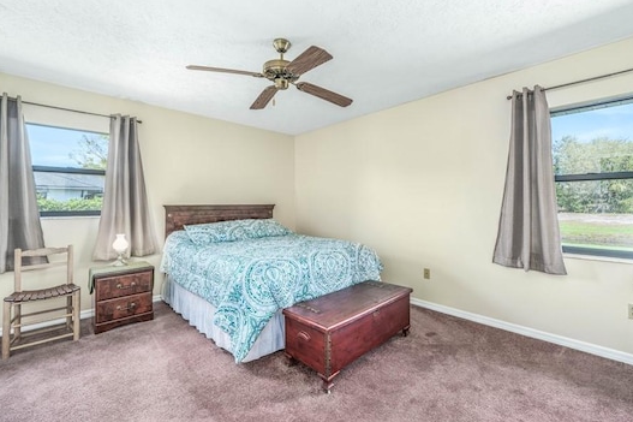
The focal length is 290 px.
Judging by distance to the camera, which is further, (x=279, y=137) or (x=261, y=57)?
(x=279, y=137)

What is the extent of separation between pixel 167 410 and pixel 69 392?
2.55 ft

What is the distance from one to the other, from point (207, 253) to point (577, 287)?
3461mm

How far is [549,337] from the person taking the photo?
2510mm

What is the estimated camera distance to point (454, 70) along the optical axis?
269cm

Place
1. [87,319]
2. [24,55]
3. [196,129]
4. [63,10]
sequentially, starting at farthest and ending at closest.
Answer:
[196,129] → [87,319] → [24,55] → [63,10]

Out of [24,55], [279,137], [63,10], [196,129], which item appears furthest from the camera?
[279,137]

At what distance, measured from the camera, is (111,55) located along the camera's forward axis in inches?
104

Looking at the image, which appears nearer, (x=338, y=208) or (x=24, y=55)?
(x=24, y=55)

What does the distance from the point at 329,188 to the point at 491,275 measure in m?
2.66

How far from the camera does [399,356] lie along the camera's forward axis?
240cm

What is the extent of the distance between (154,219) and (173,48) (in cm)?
227

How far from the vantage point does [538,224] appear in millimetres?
2480

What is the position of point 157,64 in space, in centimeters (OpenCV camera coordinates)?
(-141, -133, 275)

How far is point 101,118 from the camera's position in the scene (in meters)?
3.57

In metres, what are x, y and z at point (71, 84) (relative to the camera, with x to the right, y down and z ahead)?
(-2.58, -1.35, 3.34)

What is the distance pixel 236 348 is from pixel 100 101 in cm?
322

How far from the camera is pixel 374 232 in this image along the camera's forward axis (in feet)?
13.4

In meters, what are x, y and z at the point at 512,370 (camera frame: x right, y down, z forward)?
(1.50, 1.21, 2.13)

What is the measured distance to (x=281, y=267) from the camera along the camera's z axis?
8.07 feet

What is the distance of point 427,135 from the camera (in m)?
3.41

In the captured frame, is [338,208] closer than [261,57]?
No

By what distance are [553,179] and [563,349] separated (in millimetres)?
1469
